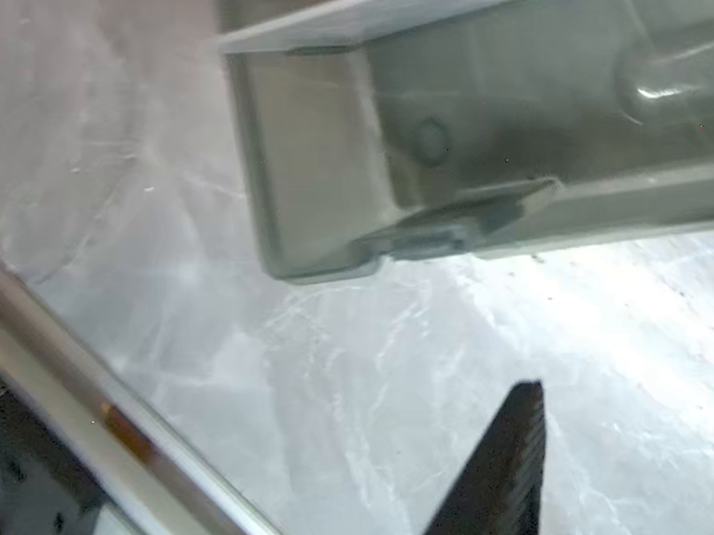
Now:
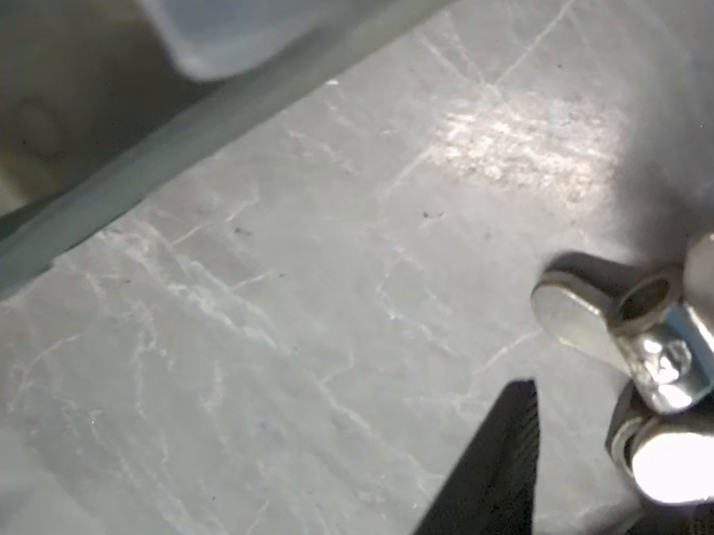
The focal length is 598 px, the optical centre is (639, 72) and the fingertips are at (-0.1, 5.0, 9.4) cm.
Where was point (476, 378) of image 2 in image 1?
[666, 425]
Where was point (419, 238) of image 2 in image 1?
[668, 308]
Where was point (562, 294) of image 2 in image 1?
out of view
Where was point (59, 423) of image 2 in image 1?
[303, 349]
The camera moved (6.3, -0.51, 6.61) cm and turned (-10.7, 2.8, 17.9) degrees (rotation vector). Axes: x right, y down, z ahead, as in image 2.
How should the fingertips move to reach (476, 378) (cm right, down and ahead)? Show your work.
Same point in image 1: (666, 425)
Lens distortion: small
With the camera's turn undone = (666, 425) rotated by (10.7, -2.8, -17.9) degrees = (718, 270)
Parallax in x = 718 − 476 = 242 px
Pixels from centre = 718 − 639 = 79 px
Depth = (focal length × move right − pixels from centre × move ahead) / parallax = (598 × 6.3 − 79 × 6.61) / 242 = (3767.4 − 522.19) / 242 = 3245.21 / 242 = 13.4 cm
Right of the camera ≈ -3.7 cm
Down from the camera ≈ 6.4 cm
From the fingertips = (right, down, depth) − fingertips = (-3.7, 6.4, 13.4) − (-0.1, 5.0, 9.4) = (-3.6, 1.4, 4.0) cm
Is that point where the fingertips would close? no
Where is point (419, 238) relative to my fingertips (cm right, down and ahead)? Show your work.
Same point in image 1: (668, 308)
Lens distortion: small
With the camera's turn undone = (668, 308) rotated by (10.7, -2.8, -17.9) degrees = (689, 173)
Parallax in x = 689 − 419 = 270 px
Pixels from centre = 689 − 639 = 50 px
Depth = (focal length × move right − pixels from centre × move ahead) / parallax = (598 × 6.3 − 50 × 6.61) / 270 = (3767.4 − 330.5) / 270 = 3436.9 / 270 = 12.7 cm
Right of the camera ≈ -4.7 cm
Down from the camera ≈ 3.3 cm
From the fingertips = (right, down, depth) − fingertips = (-4.7, 3.3, 12.7) − (-0.1, 5.0, 9.4) = (-4.6, -1.7, 3.3) cm
Is that point where the fingertips would close? no
